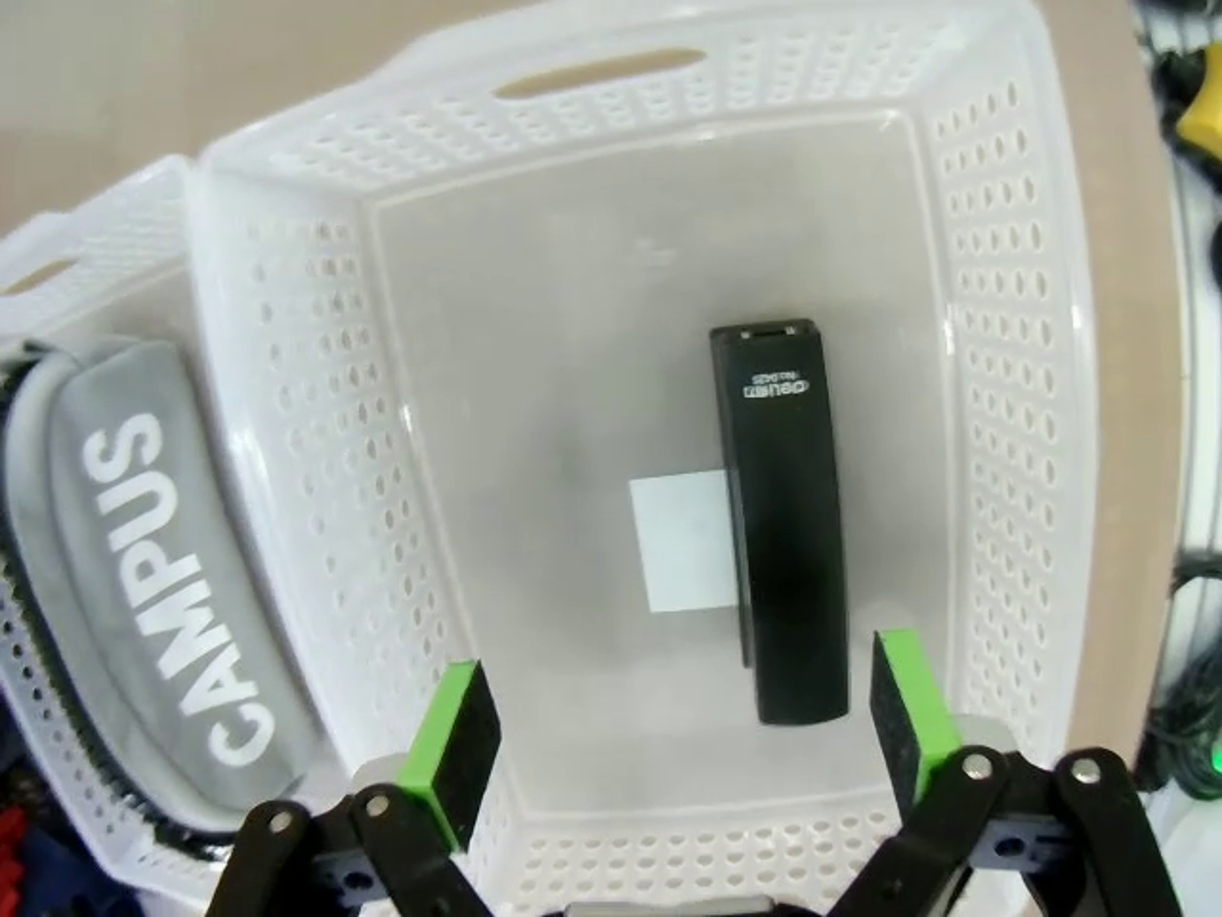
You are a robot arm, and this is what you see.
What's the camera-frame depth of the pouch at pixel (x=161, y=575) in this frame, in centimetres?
About 22.1 centimetres
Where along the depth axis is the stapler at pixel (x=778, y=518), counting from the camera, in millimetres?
About 180 millimetres
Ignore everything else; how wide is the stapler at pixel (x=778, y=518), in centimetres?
About 3.0 centimetres
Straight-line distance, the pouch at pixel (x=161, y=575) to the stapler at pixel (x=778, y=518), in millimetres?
About 219 millimetres
